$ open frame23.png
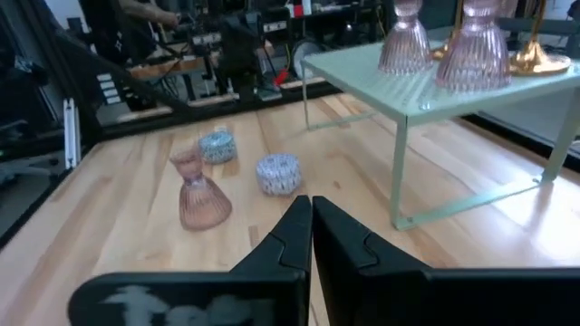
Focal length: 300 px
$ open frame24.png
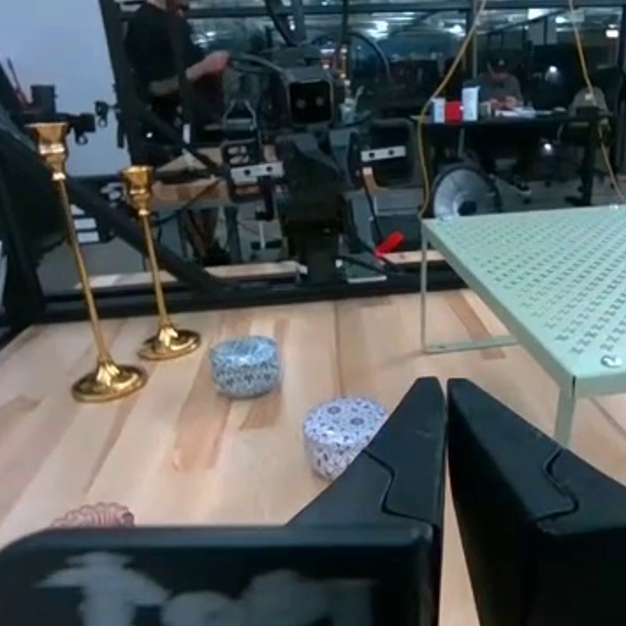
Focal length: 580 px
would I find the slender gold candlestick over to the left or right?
left
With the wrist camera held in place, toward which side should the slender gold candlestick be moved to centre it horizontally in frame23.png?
left
